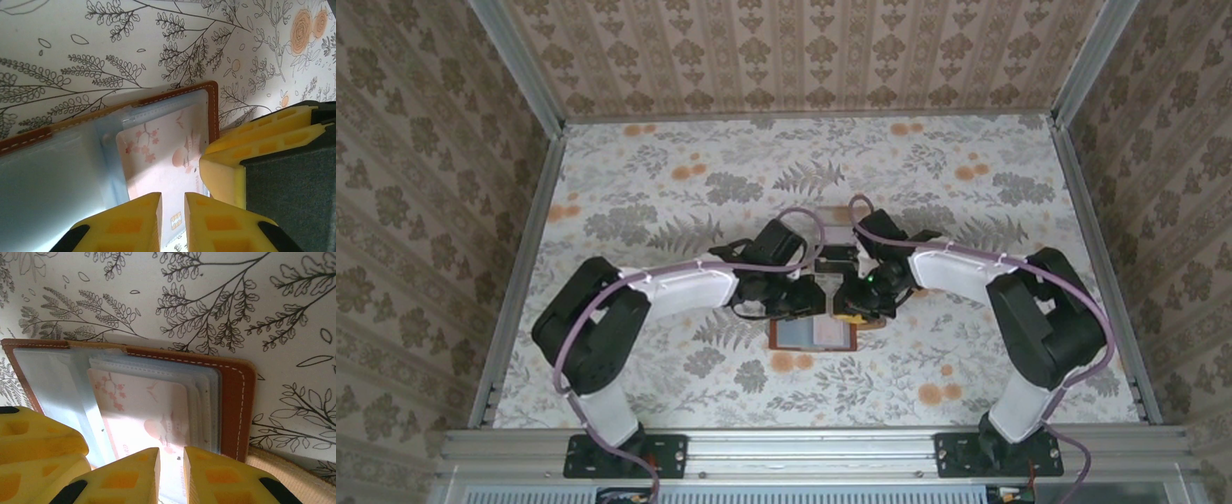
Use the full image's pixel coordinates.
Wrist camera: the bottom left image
Prompt: Distance between the open holder at pixel (237,404) and the pink card at pixel (141,404) please
Response: Around 0.042 m.

Prompt: The surface at (323,444) and the pink card at pixel (141,404): which of them is farther from the lens?
Response: The farther one is the pink card at pixel (141,404).

Prompt: How far is the open holder at pixel (237,404) from where the picture was taken?
Response: 0.080 m or so.

Prompt: The surface at (129,467) is how far from the camera?
Response: 0.071 m.

Prompt: How far away does the surface at (210,338) sit from the point where this was shot?
Response: Somewhere near 0.077 m.

Prompt: the camera and the surface at (206,449) less than 0.2 m apart?
Response: Yes

Prompt: From the viewpoint of this shot, is the surface at (216,409) under 0.15 m away?
Response: Yes

Prompt: Find the depth of the surface at (108,313).
Response: Estimated at 0.097 m.

